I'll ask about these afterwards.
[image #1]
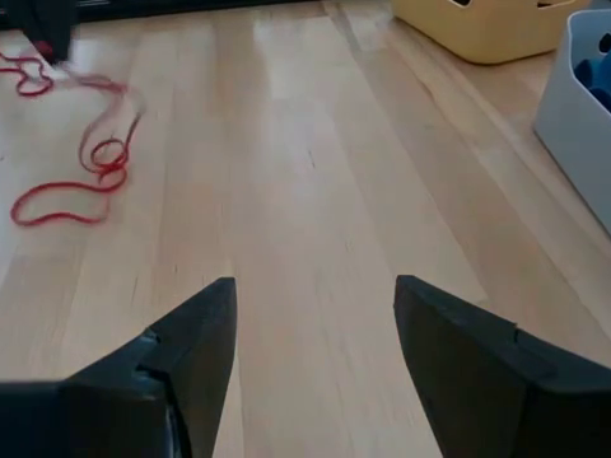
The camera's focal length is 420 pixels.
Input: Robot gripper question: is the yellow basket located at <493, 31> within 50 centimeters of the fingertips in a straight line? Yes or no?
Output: yes
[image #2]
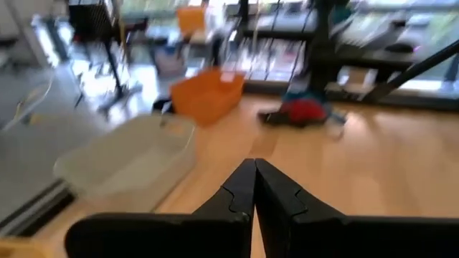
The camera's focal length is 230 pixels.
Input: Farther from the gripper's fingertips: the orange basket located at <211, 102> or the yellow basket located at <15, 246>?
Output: the orange basket
